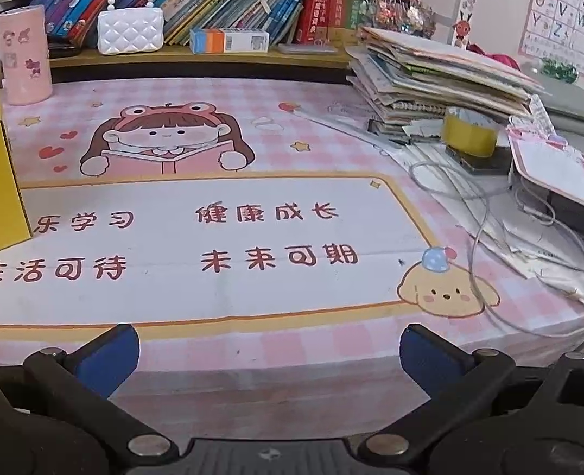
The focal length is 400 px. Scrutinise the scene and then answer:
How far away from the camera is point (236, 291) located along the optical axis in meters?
0.310

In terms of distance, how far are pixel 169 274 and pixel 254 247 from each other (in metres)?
0.079

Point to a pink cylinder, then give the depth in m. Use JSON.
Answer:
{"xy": [23, 55], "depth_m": 0.493}

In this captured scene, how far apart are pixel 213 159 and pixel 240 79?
12.51 inches

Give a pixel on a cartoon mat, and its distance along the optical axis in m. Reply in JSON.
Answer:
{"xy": [195, 240], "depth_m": 0.348}

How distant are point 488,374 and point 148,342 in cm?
23.5

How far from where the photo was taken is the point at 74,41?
647 millimetres

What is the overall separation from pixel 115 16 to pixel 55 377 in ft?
2.411

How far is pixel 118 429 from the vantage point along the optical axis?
0.192 ft

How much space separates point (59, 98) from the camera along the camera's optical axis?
1.874 feet

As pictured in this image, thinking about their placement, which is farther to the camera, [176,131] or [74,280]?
[176,131]

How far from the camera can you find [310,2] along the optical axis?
28.42 inches

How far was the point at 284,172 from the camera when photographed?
45.5 centimetres

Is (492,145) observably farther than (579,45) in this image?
No

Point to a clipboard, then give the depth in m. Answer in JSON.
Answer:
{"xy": [559, 169], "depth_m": 0.429}

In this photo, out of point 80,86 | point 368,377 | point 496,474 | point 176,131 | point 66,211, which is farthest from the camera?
point 80,86

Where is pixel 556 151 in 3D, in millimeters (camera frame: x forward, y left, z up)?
(480, -379, 120)

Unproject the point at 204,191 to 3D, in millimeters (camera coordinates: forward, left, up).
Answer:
(406, 89, 47)

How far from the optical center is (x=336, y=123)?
1.888 feet

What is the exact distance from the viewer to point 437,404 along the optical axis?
2.71 inches
